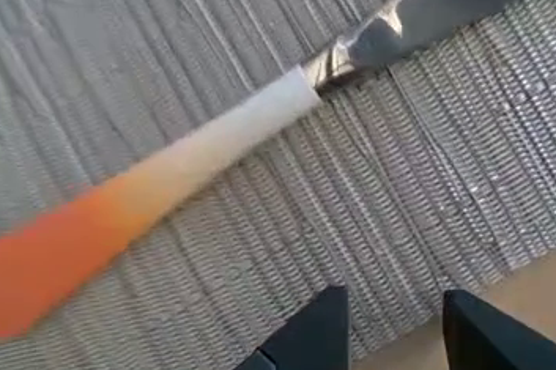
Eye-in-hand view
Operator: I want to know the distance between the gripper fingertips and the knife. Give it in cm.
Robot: 9.4 cm.
